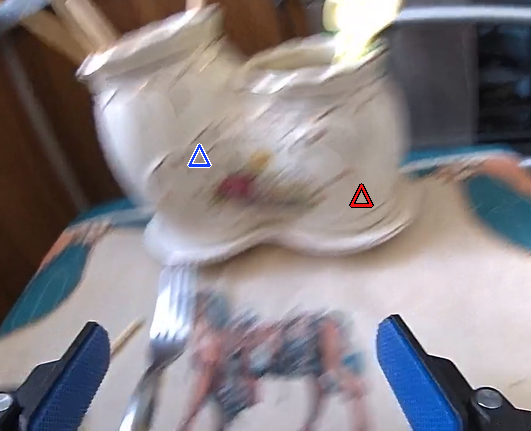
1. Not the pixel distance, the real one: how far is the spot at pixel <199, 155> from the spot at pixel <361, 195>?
8.6 centimetres
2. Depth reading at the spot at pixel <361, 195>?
19.0 centimetres
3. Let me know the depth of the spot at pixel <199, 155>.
18.7 centimetres
